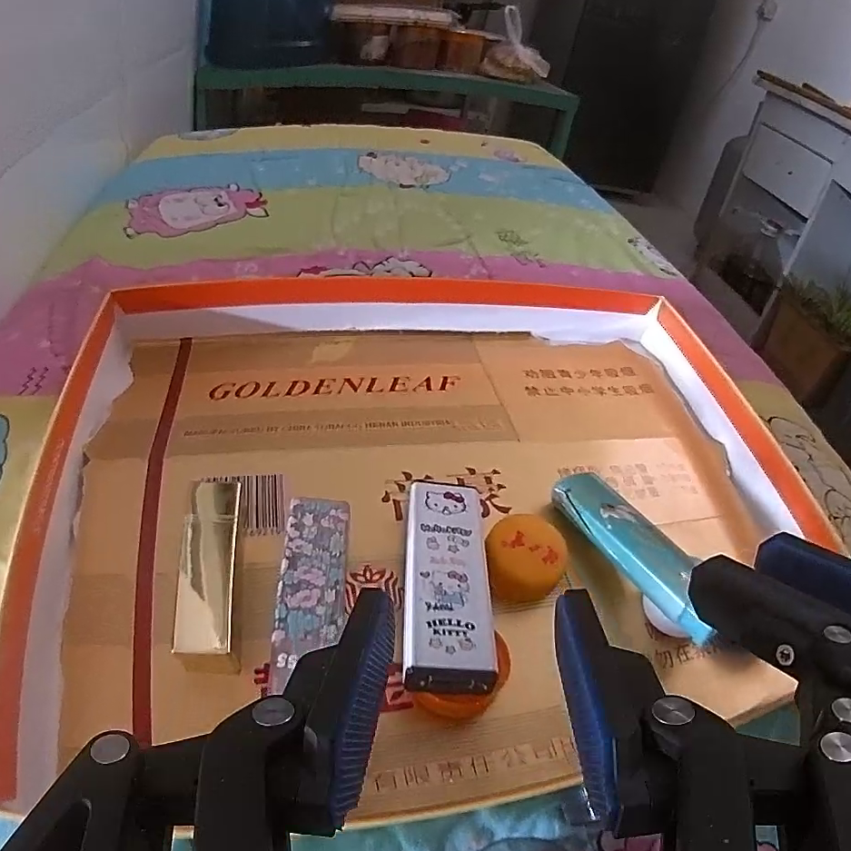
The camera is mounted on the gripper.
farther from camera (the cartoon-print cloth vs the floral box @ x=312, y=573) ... The cartoon-print cloth.
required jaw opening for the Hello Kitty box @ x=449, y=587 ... 2.5 centimeters.
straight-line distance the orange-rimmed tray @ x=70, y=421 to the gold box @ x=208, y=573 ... 9.2 centimeters.
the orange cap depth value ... 14.7 centimeters.
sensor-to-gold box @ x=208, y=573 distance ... 15.0 centimeters.
